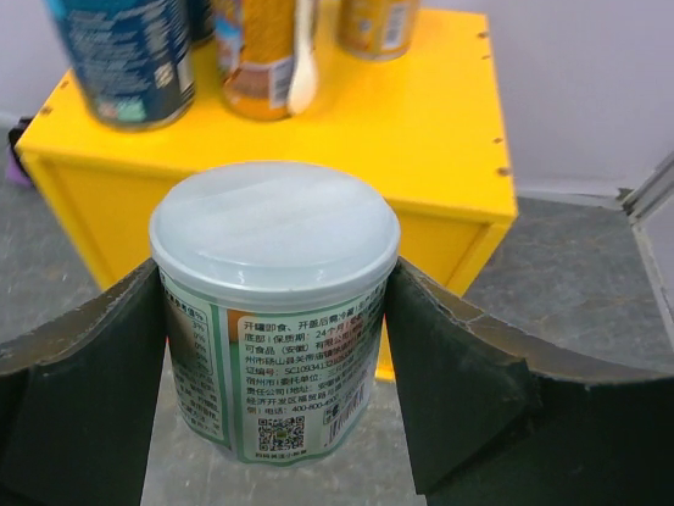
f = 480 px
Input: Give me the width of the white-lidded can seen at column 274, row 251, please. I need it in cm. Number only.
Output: 6
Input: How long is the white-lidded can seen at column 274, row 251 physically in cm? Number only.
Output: 9
